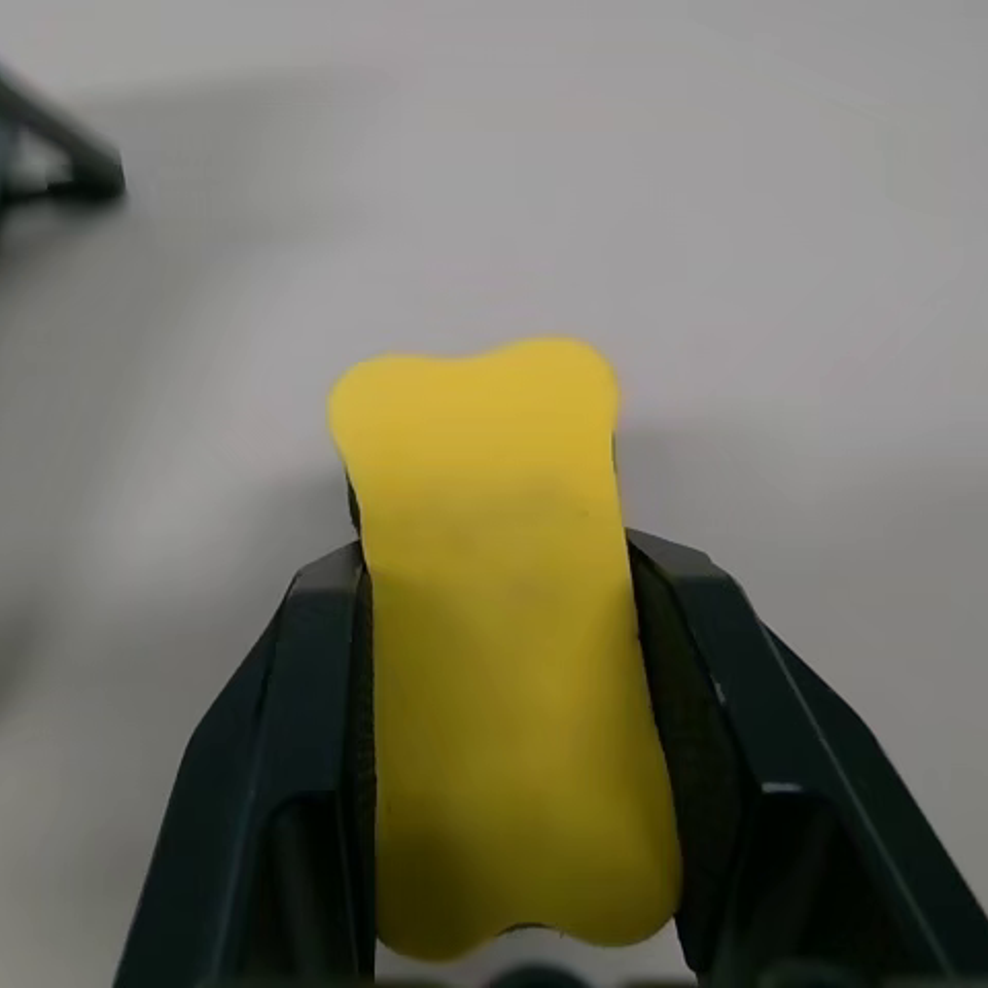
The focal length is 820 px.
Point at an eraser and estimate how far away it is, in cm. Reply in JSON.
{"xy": [511, 690], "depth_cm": 8.2}
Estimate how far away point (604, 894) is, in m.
0.073
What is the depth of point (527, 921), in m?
0.074
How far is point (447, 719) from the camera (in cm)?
8.1
